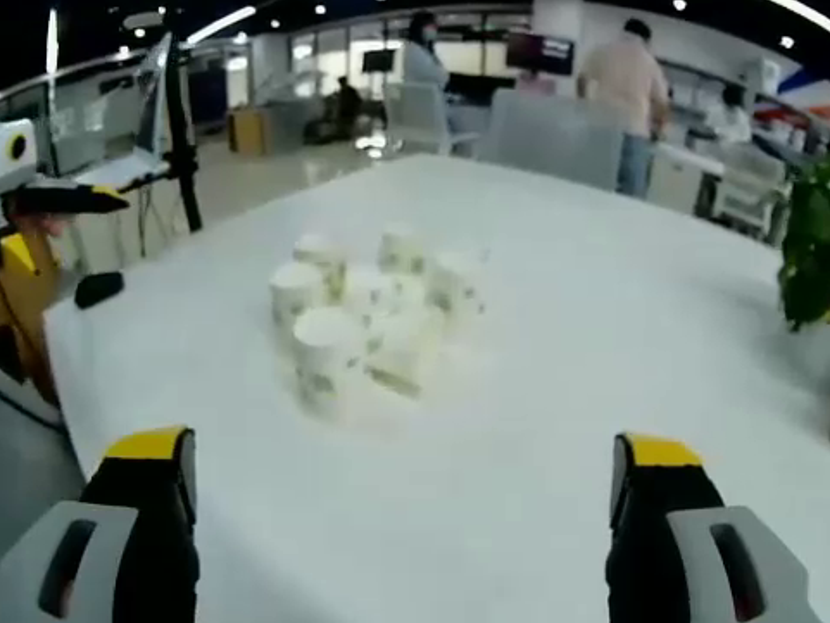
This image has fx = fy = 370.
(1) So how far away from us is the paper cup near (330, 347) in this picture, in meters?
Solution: 0.26 meters
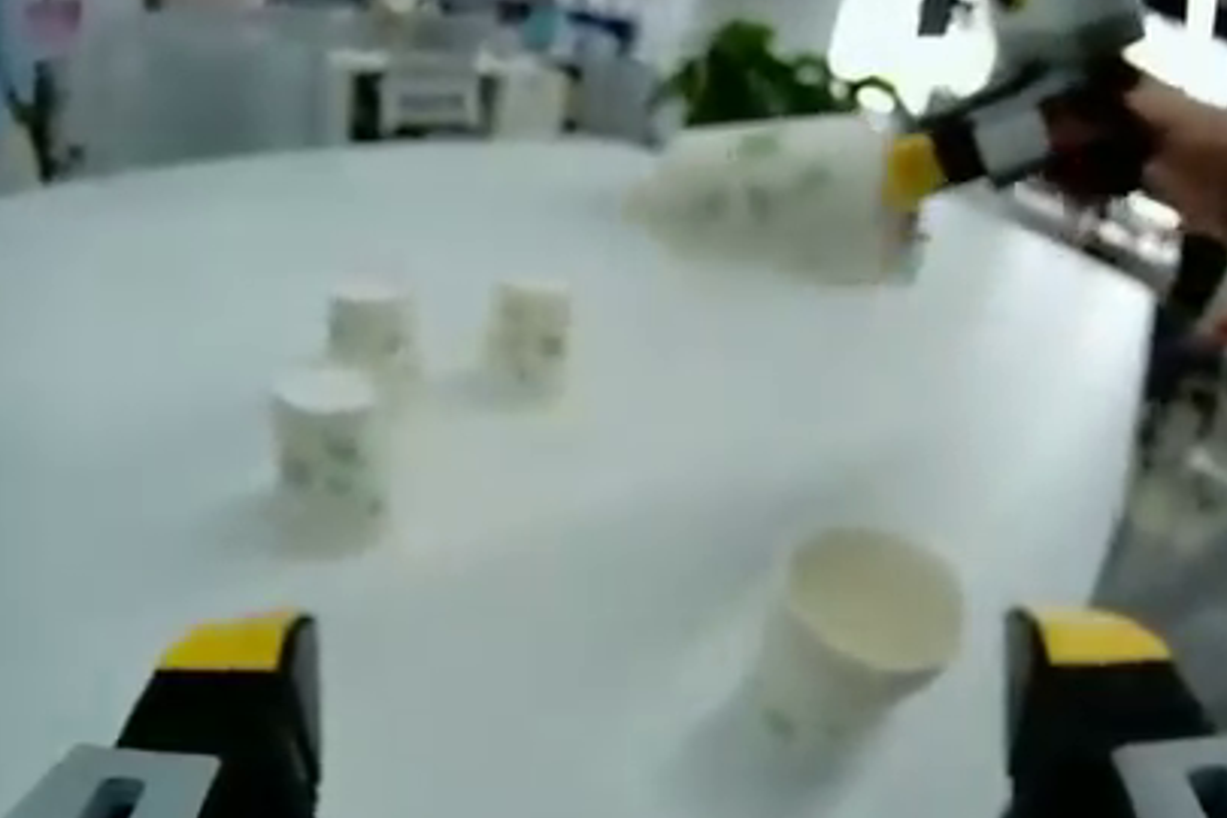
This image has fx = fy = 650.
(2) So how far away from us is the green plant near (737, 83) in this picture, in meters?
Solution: 0.77 meters
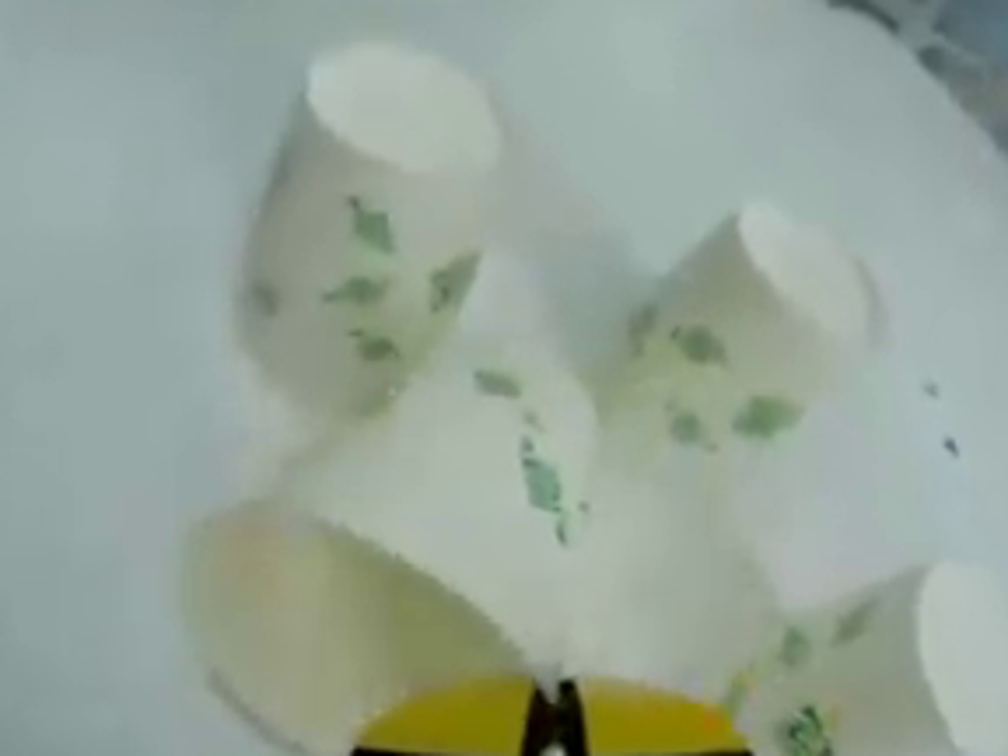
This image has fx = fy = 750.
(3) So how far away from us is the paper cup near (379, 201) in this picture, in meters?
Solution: 0.16 meters
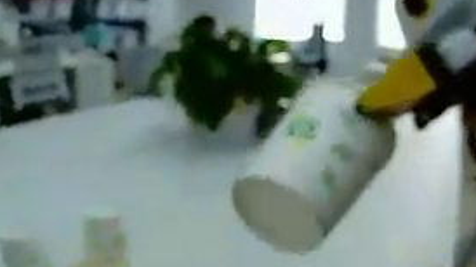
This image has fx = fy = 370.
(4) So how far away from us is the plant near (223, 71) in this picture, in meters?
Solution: 0.80 meters
